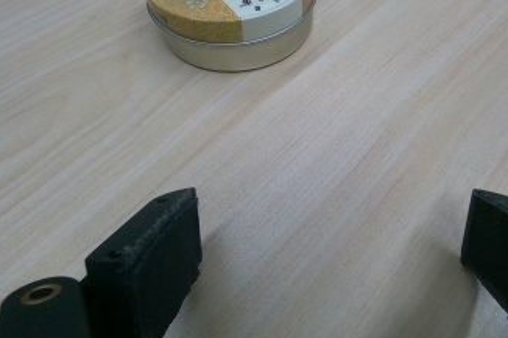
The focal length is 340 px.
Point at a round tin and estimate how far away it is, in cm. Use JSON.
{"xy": [228, 35], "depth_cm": 12.3}
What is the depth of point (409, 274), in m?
0.101
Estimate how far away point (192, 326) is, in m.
0.094
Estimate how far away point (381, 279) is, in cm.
10.0
